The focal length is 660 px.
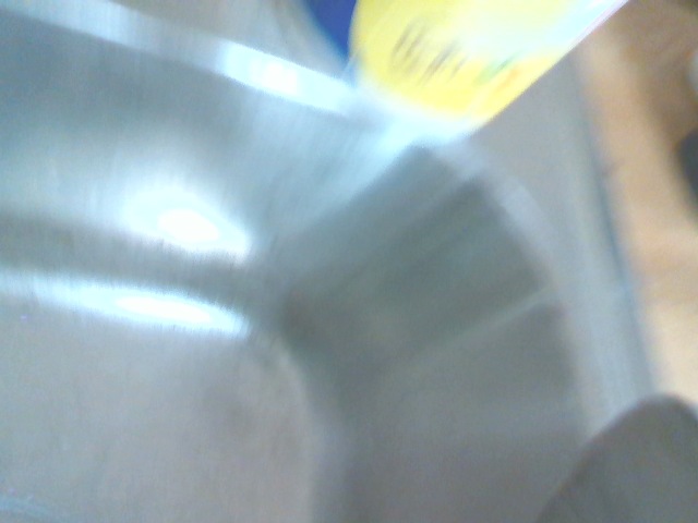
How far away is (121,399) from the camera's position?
1.055ft

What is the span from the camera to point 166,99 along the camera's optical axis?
10.85 inches

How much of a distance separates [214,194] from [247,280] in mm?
56

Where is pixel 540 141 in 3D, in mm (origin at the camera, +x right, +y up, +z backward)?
(153, 92, -537)

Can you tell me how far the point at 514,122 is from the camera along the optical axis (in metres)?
0.530

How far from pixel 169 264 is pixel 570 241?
12.17 inches

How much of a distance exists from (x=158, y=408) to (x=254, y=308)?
7.1cm

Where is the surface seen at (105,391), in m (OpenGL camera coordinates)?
(-0.117, -0.065, -0.319)

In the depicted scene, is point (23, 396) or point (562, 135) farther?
point (562, 135)

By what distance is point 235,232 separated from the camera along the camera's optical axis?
13.48 inches

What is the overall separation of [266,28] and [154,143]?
6.22 inches

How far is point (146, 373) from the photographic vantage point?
332 millimetres

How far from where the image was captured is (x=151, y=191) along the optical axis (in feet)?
1.039

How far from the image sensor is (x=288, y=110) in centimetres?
28.1

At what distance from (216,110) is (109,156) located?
5.6cm

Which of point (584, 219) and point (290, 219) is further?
point (584, 219)

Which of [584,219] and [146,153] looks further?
[584,219]

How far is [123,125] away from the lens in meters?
0.286

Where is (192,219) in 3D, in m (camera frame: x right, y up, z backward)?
(-0.079, 0.018, -0.333)

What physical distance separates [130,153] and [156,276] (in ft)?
0.236

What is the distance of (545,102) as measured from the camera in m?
0.560
